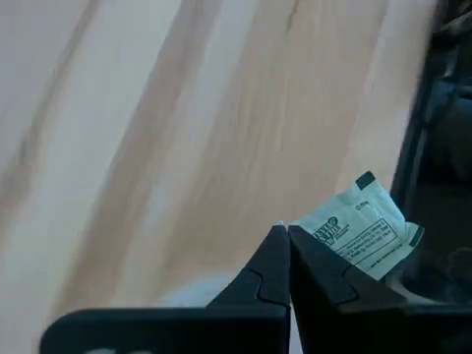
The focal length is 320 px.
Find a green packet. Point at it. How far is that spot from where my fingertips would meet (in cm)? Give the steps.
Where the fingertips would meet: pixel (283, 236), depth ~ 11.0 cm
Green packet: pixel (357, 224), depth ~ 11.8 cm
Ahead = object depth - fingertip depth = 11.8 - 11.0 = 0.8 cm
Right of the fingertips ~ 2.8 cm
Down from the fingertips ~ -0.3 cm
Distance = sqrt(ahead**2 + right**2 + down**2) = sqrt(0.8**2 + 2.8**2 + (-0.3)**2) = 2.9 cm
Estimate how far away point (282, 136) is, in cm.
21.6
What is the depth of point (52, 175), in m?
0.175
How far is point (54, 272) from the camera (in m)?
0.171
